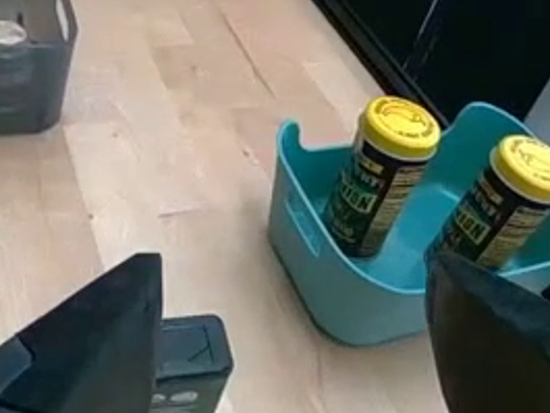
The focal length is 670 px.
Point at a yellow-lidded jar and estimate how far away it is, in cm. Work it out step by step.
Location: (399, 133)
Edge pixels: (349, 162), (408, 192)
Apparent span = √((408 − 349)² + (192 − 162)²) = 66 px
Real span ≈ 4.1 cm
Distance = focal length × real span ÷ apparent span = 670 × 4.1 ÷ 66 = 41.6 cm
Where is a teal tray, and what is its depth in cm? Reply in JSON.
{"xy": [362, 293], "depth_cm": 37.1}
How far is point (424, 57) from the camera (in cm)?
176.2
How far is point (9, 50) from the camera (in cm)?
45.0
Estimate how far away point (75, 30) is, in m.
0.458
